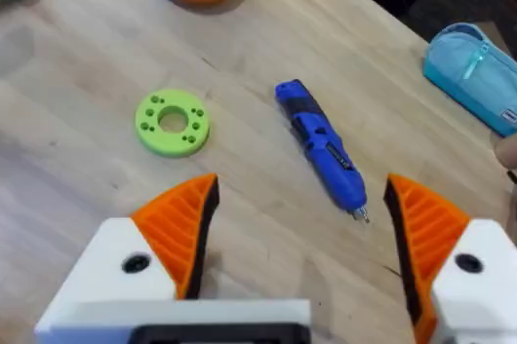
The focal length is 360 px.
how wide the screwdriver at 321,147 is? Report lengths in centimetres. Tell me briefly.
Answer: Just about 5.2 cm.
The screwdriver at 321,147 or the light-blue pouch at 486,76: which one is nearer the camera? Tell me briefly.
Answer: Looks like the screwdriver.
How much does the screwdriver at 321,147 measure along its longest side? Report lengths in centimetres. Tell me briefly.
Answer: close to 23.0 cm
